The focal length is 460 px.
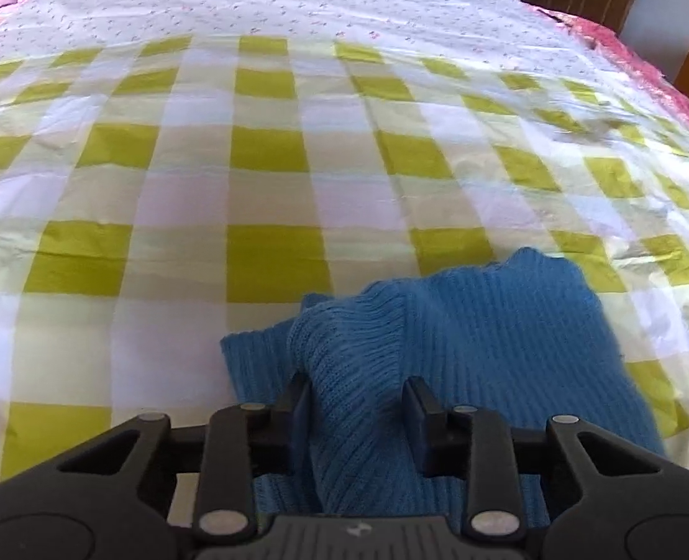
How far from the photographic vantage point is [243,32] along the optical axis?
0.502 m

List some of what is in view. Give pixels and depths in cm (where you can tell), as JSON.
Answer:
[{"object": "yellow-and-white checked bedsheet", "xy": [230, 170], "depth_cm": 29.8}, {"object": "blue ribbed knit sweater", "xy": [479, 337]}]

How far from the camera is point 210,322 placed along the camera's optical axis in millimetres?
218

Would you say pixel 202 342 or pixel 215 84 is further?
pixel 215 84

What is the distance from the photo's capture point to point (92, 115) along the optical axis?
12.49 inches

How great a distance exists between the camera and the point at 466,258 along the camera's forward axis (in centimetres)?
28.0

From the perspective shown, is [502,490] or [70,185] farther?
[70,185]

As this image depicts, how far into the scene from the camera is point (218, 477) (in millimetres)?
71

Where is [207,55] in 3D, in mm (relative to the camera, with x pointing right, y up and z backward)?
(-142, 231, -424)

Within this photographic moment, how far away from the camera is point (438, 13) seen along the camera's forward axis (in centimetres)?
73.2

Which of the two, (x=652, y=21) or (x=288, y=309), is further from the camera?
(x=652, y=21)

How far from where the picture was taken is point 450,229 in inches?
11.68

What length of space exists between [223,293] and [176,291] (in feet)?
0.082

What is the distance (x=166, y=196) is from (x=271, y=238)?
0.245 ft

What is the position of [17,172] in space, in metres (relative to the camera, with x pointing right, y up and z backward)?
(-0.226, 0.073, -0.256)

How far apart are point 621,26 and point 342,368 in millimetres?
2649

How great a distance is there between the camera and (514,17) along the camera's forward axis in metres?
0.868

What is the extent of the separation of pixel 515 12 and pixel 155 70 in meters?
0.902
